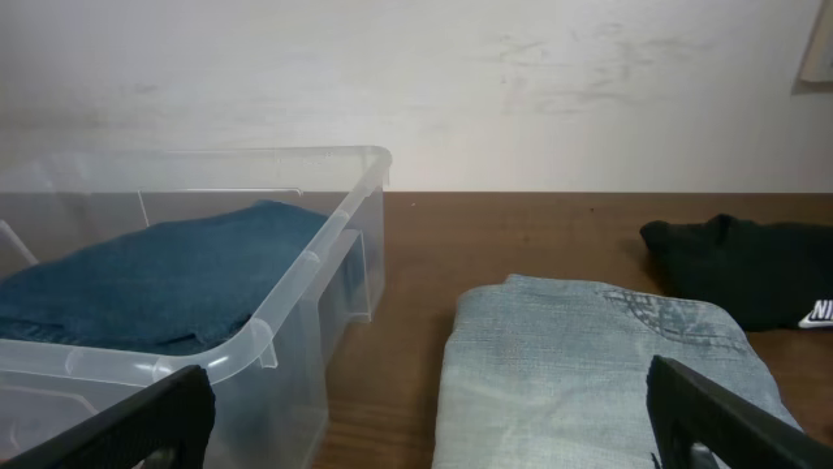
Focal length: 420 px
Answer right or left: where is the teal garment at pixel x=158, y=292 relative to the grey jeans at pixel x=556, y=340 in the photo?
left
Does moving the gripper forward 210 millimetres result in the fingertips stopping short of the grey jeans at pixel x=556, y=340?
no
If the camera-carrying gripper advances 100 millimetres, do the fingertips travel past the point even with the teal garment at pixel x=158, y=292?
no
